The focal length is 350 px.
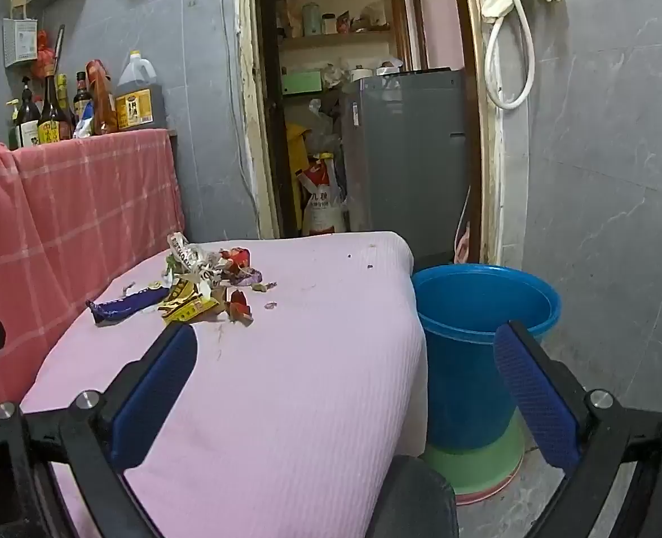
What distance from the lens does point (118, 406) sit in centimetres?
6.7

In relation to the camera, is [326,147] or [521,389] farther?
[326,147]

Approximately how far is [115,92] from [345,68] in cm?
161.0

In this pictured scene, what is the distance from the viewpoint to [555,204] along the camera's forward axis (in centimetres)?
82.9

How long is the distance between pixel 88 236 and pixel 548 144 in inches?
44.07

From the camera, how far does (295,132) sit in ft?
5.709

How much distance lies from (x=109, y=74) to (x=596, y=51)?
4.334 ft

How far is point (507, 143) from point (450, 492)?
0.969 m

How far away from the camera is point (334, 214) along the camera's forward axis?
1.900 meters

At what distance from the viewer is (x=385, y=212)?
1.372 meters

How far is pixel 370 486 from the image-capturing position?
0.685 ft

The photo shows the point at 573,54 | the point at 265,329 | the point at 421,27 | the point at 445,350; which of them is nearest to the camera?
the point at 265,329

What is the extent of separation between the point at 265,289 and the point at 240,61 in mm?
713

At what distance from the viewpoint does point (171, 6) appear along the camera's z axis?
2.299 ft

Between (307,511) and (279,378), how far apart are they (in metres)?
0.124

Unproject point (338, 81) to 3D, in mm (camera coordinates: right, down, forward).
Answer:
(37, -1105, 1838)

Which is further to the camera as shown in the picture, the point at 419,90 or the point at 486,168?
the point at 419,90

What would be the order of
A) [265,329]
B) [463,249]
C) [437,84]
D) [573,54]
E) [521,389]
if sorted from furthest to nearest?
1. [463,249]
2. [437,84]
3. [573,54]
4. [265,329]
5. [521,389]

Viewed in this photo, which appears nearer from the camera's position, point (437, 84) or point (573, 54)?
point (573, 54)

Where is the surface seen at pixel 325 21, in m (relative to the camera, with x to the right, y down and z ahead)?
(-0.045, -1.570, 1.800)

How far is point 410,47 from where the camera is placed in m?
1.776

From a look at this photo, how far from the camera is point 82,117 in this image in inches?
27.28

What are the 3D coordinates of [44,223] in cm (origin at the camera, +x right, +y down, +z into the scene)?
(-40.8, -4.9, 36.5)
